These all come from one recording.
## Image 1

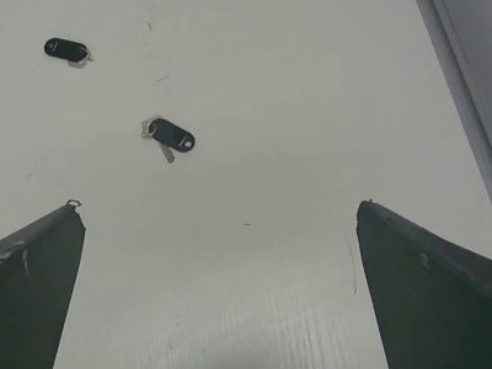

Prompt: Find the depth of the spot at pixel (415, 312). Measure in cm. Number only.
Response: 10.8

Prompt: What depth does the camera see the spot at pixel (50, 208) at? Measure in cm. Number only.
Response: 43.6

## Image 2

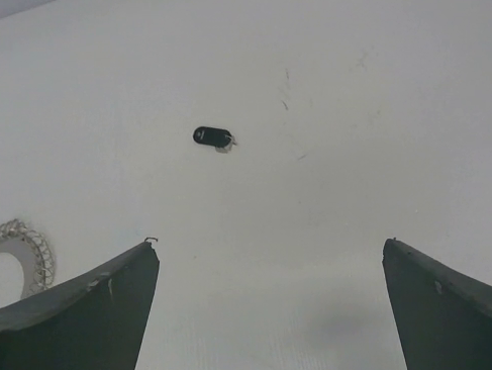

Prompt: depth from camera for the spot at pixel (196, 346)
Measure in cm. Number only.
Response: 39.5

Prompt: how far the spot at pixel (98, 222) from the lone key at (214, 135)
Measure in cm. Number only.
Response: 17.2

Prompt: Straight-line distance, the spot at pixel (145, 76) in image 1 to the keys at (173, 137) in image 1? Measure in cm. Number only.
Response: 7.8

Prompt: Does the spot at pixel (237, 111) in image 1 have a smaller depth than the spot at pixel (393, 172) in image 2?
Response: no

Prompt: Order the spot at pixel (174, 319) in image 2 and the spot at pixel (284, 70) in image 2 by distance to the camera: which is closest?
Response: spot at pixel (174, 319) in image 2

